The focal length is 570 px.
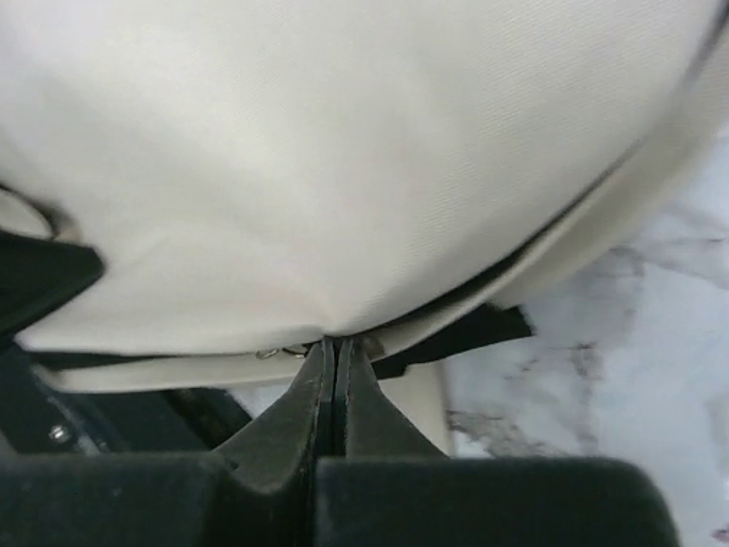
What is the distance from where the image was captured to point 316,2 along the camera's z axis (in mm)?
153

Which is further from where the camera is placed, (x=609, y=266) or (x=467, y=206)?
(x=609, y=266)

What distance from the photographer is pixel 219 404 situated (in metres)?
0.285

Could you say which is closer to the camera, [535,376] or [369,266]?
[369,266]

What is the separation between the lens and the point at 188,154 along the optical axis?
170 mm

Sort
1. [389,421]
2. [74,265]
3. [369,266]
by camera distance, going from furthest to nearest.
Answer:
[74,265], [369,266], [389,421]

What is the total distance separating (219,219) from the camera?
174mm

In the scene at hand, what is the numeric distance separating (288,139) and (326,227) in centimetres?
2.7

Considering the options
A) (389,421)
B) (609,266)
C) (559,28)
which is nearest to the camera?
(389,421)

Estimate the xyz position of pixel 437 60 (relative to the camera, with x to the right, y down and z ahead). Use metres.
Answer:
(0.019, -0.056, 0.149)

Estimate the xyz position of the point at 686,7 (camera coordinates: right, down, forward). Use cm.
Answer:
(7.8, -6.5, 13.7)

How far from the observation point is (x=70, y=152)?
0.642 feet

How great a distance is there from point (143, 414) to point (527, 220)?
0.240 metres

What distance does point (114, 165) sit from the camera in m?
0.188

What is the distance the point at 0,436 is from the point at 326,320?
318 millimetres

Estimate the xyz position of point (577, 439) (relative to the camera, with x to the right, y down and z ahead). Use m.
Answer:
(0.075, 0.058, 0.197)

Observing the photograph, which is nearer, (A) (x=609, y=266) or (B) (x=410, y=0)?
(B) (x=410, y=0)

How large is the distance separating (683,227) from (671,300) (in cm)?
2.3

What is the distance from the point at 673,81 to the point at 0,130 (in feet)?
0.730

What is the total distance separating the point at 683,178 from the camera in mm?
170

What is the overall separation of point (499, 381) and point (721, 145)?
10.5cm

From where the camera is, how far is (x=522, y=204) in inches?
5.97

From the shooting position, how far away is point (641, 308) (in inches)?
7.24
